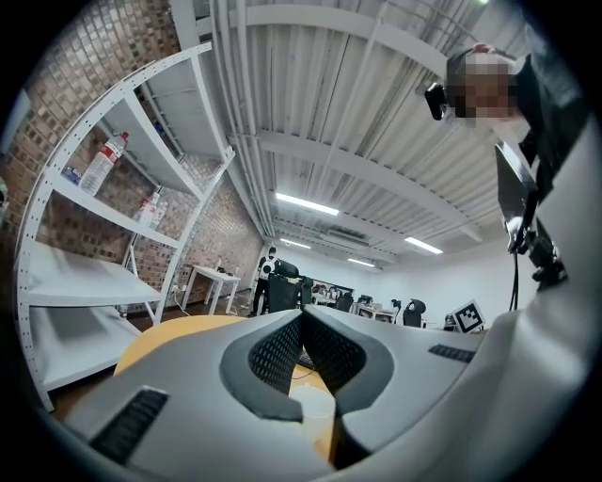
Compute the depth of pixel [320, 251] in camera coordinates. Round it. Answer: 443 cm or so.
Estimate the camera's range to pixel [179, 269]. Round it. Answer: 150 cm from the camera.
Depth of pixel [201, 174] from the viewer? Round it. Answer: The depth is 143 cm.
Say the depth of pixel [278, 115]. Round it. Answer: Roughly 145 cm.
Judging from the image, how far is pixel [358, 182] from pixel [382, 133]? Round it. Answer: Around 94 cm, point to point.
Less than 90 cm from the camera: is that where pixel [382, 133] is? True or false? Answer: False.
